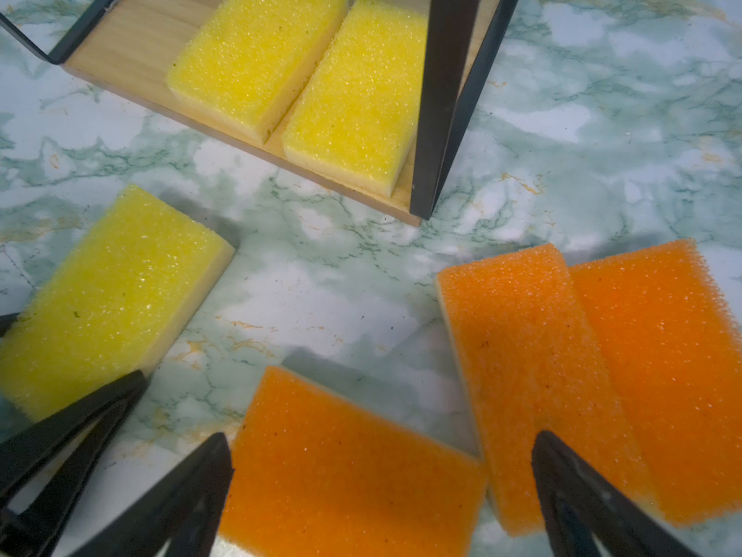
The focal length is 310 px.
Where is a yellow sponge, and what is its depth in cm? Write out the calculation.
Pixel: (100, 326)
Endpoints: (55, 272), (162, 356)
Apparent size = sqrt((162 - 55)**2 + (356 - 272)**2) = 136 px
Real size ~ 7.5 cm
Depth = focal length * real size / apparent size = 310 * 7.5 / 136 = 17.1 cm
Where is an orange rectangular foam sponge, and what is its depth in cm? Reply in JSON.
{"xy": [715, 442], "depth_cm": 14.1}
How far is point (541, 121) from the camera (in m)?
0.215
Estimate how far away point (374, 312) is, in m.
0.181
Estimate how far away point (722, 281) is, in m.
0.183
